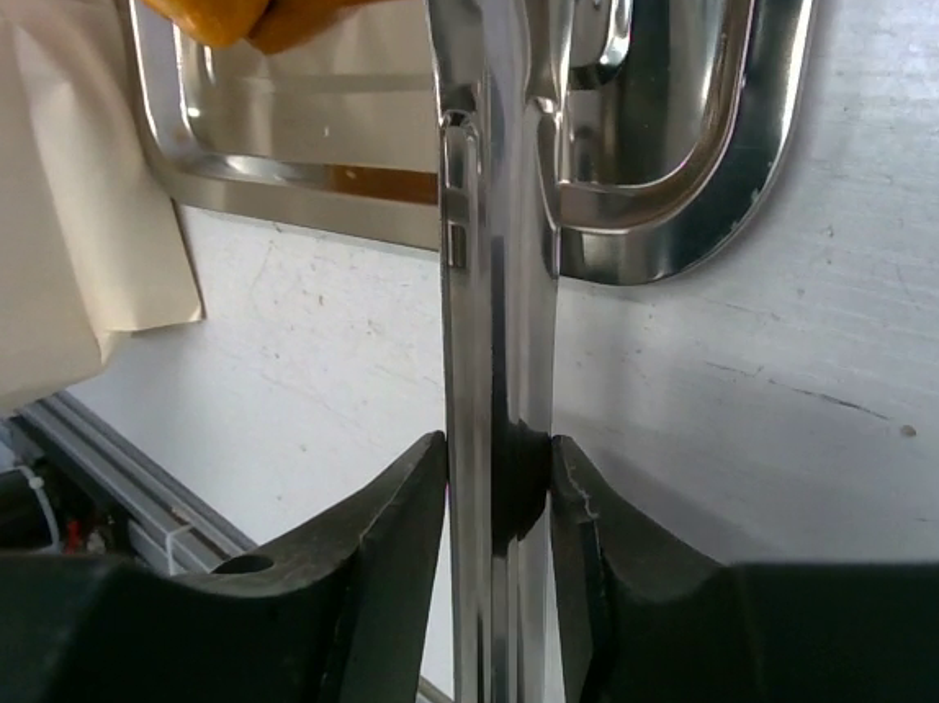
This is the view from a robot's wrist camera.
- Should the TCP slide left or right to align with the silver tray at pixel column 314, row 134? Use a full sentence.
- To bring the tool in line with the silver tray at pixel column 314, row 134, nudge it left.
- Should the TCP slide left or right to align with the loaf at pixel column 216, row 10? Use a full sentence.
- To bring the tool in line with the loaf at pixel column 216, row 10, nudge it left.
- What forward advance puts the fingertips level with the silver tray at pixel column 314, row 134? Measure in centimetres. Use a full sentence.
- The forward offset of the silver tray at pixel column 314, row 134 from the gripper's fingertips along the approach axis is 11.0 centimetres.
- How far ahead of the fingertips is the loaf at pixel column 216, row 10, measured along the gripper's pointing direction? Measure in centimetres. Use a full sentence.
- The gripper's remaining advance to be level with the loaf at pixel column 216, row 10 is 12.7 centimetres.
